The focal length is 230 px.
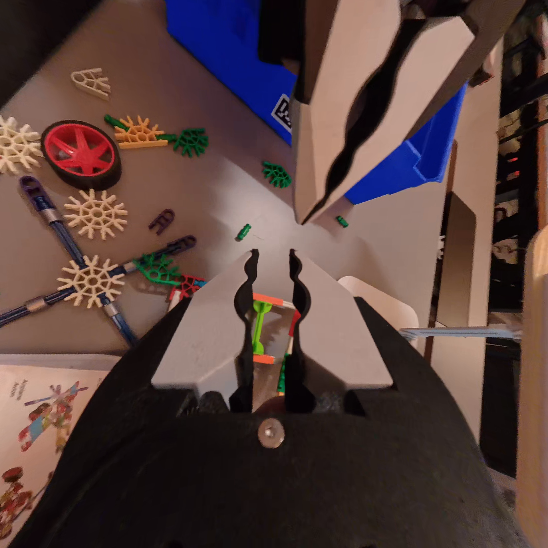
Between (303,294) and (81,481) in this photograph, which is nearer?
(81,481)

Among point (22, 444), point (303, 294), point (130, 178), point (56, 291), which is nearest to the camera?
point (303, 294)

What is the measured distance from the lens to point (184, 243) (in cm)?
20.2

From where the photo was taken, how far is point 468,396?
1.257ft

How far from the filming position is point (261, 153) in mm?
250

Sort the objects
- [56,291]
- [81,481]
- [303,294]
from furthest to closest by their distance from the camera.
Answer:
[56,291] → [303,294] → [81,481]

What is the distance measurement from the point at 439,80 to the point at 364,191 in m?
0.180

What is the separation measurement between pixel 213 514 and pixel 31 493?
18.0cm

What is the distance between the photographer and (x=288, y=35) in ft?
0.317

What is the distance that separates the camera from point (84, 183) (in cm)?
16.4

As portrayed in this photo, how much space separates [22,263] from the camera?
0.154 meters

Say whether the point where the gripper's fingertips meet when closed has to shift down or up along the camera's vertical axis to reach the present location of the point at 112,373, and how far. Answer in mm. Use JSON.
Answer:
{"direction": "down", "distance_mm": 43}

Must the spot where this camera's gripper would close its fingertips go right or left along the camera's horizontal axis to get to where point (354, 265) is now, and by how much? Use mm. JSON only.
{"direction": "right", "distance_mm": 102}

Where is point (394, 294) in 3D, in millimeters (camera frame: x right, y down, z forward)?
(170, 29, 325)

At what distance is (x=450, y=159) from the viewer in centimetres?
44.5

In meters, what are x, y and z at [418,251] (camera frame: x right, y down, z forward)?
(0.228, -0.035, 0.363)

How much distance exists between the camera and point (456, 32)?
0.089 meters

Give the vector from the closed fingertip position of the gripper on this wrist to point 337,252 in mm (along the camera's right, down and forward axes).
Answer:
(78, -12, 133)

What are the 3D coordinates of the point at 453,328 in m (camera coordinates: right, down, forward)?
(0.174, 0.053, 0.222)

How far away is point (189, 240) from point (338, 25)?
0.553 feet

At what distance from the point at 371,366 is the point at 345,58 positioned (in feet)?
0.354

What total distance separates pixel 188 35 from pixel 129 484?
304 millimetres

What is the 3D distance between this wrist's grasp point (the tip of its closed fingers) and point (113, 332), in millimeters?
136

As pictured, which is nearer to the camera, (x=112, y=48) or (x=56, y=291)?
(x=56, y=291)

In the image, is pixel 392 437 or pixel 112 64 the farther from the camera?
pixel 112 64

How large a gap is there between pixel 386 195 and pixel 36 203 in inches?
15.08

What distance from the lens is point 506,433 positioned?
3.029 ft
